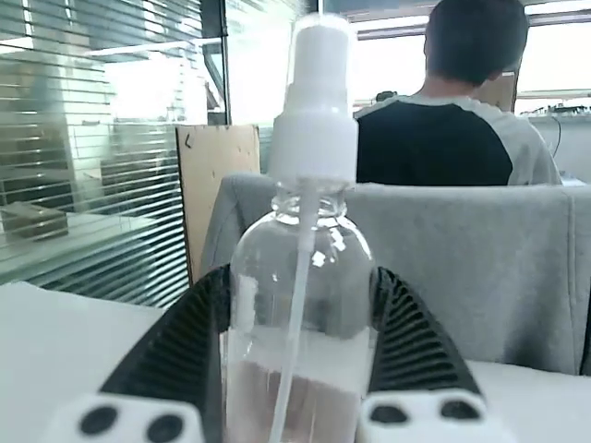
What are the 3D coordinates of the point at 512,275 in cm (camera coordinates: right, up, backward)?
(22.0, -5.7, -44.5)

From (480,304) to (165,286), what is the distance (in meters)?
0.991

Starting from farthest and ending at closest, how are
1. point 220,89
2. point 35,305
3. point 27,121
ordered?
point 220,89 → point 27,121 → point 35,305

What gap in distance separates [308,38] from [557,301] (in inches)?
17.18

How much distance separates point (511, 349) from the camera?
18.80 inches

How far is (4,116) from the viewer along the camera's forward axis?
828mm

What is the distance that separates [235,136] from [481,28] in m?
0.745

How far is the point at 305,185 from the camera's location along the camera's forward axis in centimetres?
11.6

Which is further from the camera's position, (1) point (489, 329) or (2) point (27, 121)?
(2) point (27, 121)

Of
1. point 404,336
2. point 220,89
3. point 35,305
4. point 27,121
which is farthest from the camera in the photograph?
point 220,89

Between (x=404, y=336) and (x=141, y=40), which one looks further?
(x=141, y=40)

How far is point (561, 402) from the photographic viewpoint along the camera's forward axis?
0.427 meters

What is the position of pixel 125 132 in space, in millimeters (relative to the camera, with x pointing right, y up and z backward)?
(-470, 232, -1087)

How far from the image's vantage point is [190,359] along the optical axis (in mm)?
93

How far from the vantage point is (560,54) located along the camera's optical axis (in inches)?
67.73

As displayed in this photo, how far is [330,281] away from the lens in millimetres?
121

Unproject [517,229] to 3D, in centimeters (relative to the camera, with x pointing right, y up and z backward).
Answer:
(21.8, -0.8, -43.1)

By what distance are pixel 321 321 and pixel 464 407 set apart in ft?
0.171

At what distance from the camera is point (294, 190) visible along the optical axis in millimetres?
118

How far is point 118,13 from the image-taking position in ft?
3.423

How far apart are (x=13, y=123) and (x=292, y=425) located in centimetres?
96.4

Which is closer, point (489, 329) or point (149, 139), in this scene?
point (489, 329)

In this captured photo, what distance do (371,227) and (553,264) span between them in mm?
189
